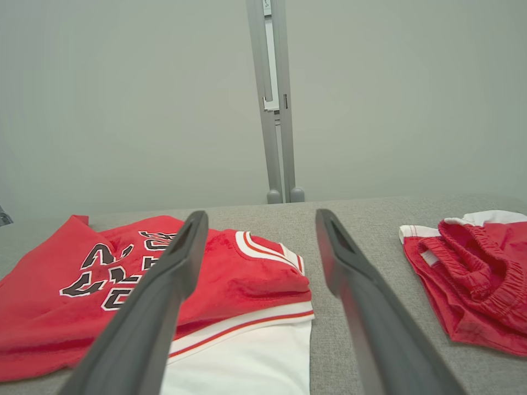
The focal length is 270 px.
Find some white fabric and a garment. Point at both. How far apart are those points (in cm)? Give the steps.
White fabric: at (255, 364), depth: about 22.1 cm
Garment: at (23, 332), depth: about 25.8 cm
Difference across the image: about 22.7 cm
Depth difference = 25.8 - 22.1 = 3.7 cm
Total distance = sqrt(difference across the image^2 + depth difference^2) = sqrt(22.7^2 + 3.7^2) = 23.0 cm
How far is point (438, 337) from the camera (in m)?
0.226
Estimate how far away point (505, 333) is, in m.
0.210
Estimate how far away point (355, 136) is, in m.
0.689
